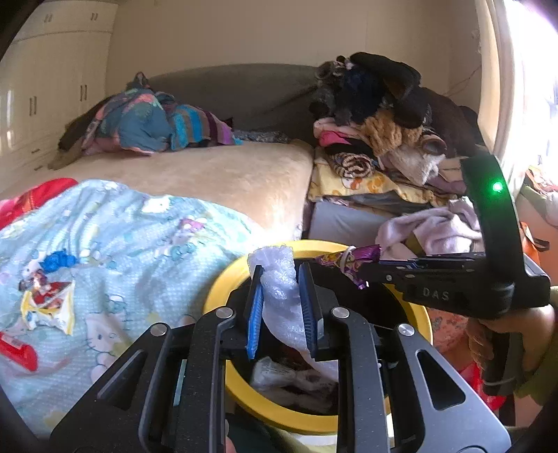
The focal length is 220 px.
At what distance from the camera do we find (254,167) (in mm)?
763

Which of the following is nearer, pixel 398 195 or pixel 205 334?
pixel 205 334

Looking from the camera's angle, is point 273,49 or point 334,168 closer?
point 334,168

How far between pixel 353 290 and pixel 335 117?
2.817 feet

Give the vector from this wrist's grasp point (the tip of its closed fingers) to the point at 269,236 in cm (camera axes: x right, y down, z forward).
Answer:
(-2.3, -0.1, 37.1)

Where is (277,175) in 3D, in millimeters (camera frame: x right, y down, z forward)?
(-4, -158, 717)

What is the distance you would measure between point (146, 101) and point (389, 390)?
1278 mm

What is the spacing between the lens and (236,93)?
1405 mm

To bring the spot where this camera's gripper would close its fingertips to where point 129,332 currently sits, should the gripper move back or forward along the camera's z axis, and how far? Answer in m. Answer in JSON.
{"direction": "forward", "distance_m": 0.029}

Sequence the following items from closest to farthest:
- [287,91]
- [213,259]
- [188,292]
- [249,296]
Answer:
[249,296] < [188,292] < [213,259] < [287,91]

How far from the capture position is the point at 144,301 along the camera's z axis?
0.206 m

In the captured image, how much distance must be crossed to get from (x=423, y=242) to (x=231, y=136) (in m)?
1.077

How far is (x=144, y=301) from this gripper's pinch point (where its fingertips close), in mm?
185

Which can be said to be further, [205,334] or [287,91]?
[287,91]

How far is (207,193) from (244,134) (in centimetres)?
97.4

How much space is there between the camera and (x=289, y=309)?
109 millimetres

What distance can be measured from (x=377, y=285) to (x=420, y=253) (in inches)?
17.84

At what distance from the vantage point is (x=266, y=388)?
0.295 m

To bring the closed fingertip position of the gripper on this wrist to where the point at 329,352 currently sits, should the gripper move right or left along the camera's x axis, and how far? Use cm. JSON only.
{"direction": "right", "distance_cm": 1.8}

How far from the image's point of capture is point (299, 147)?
1.180 metres

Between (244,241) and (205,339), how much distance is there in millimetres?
337

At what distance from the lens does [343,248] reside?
1.059 ft

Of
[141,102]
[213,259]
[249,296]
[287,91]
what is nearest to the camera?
[249,296]

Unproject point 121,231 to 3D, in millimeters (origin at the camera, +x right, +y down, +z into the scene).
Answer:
(-288, 17, 316)

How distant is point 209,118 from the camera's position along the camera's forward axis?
3.488ft

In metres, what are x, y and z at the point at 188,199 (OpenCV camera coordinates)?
(-0.202, -0.049, 0.446)

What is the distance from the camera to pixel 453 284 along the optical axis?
9.2 centimetres
